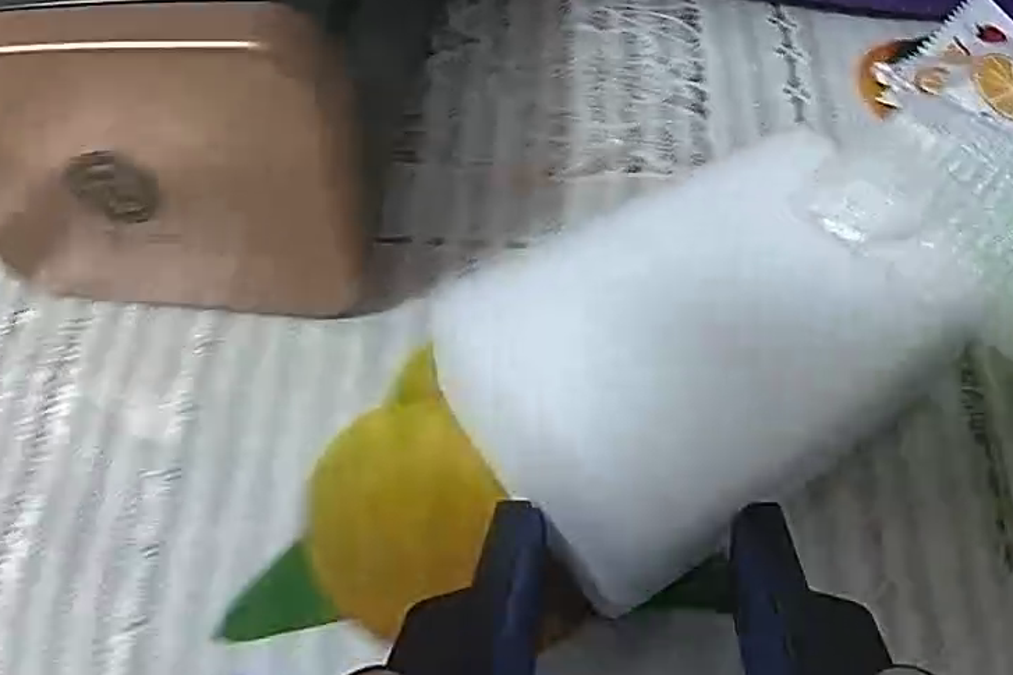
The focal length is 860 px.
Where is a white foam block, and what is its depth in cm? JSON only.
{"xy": [652, 371], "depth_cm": 11.1}
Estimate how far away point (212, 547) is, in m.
0.121
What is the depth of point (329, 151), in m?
0.118
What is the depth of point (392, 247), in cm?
16.1
